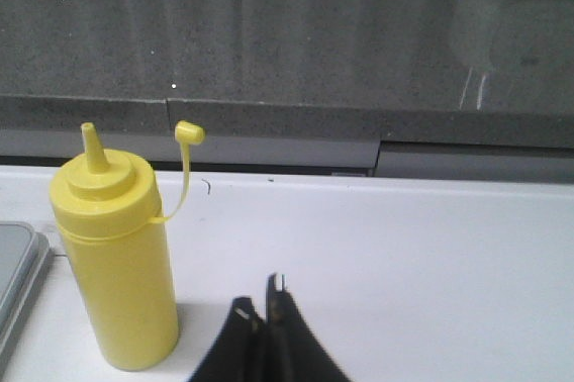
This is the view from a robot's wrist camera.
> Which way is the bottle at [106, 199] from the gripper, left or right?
Left, no doubt.
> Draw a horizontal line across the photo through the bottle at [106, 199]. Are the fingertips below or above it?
The fingertips appear below the bottle at [106, 199] in the photo.
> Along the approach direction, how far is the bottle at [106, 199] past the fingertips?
16.0 centimeters along the approach axis.
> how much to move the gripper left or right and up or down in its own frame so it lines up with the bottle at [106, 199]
You'd move 8.6 centimeters to the left and 2.7 centimeters down.
